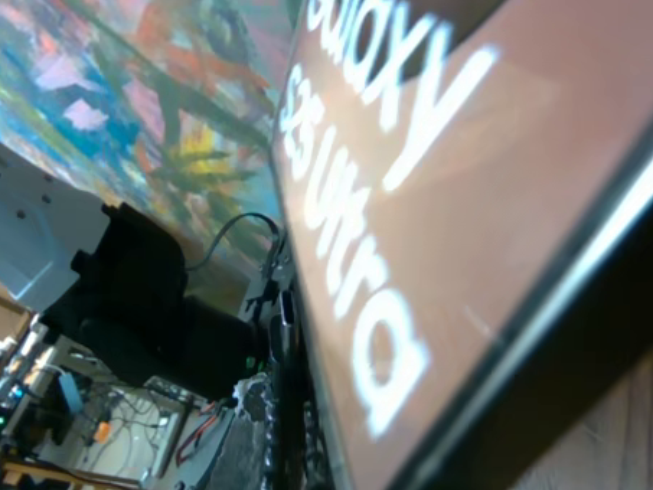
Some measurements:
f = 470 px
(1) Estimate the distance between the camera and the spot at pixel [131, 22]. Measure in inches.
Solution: 32.8 inches
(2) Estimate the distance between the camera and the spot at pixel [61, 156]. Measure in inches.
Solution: 52.0 inches
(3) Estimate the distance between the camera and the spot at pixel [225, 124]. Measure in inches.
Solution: 39.8 inches
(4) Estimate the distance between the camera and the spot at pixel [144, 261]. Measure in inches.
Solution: 11.3 inches
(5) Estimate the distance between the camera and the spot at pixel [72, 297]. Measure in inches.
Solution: 10.0 inches
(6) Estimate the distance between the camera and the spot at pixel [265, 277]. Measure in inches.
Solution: 15.2 inches
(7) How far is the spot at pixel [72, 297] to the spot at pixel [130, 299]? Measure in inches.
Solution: 1.3 inches
